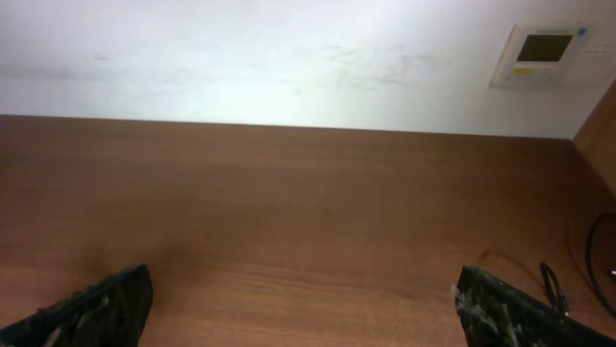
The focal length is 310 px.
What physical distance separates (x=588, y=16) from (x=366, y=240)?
0.564m

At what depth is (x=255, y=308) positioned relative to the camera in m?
0.471

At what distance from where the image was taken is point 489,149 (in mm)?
720

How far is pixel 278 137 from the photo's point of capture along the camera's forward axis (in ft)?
2.503

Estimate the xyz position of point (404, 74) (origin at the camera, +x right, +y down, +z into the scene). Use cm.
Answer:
(21.3, -20.9, 66.9)

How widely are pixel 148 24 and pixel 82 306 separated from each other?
2.375 feet

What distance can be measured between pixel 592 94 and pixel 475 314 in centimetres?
83.0

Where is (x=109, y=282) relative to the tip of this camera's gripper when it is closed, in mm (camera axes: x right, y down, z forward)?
(-49, -7, -16)

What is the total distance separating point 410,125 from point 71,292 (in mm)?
747

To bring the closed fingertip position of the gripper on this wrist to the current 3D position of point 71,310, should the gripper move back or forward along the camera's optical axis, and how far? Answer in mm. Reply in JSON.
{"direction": "back", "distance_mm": 30}

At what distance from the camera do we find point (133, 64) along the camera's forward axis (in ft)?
2.335

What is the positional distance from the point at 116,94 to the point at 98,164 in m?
0.189

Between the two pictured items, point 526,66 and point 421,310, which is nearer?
point 421,310

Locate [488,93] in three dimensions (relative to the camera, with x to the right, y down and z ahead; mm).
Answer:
(400, -173, 679)

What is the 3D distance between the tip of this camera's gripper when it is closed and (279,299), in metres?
0.421

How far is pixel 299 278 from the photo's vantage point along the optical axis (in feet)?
1.658

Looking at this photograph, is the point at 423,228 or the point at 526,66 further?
the point at 526,66

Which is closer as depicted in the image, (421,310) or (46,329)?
(46,329)

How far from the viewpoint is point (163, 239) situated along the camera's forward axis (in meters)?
0.561

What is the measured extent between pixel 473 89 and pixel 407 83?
14.3cm

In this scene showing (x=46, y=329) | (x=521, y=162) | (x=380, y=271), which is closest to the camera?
(x=46, y=329)

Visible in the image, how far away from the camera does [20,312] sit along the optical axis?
1.548 feet

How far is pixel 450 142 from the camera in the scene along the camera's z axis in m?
0.741

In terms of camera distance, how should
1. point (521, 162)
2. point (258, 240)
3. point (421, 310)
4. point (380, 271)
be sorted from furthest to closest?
point (521, 162) → point (258, 240) → point (380, 271) → point (421, 310)

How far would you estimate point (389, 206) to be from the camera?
1.994 feet

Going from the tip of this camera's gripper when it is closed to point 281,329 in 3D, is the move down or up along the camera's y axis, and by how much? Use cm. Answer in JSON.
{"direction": "down", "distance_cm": 19.2}

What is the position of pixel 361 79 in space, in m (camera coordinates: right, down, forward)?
(0.123, -0.203, 0.687)
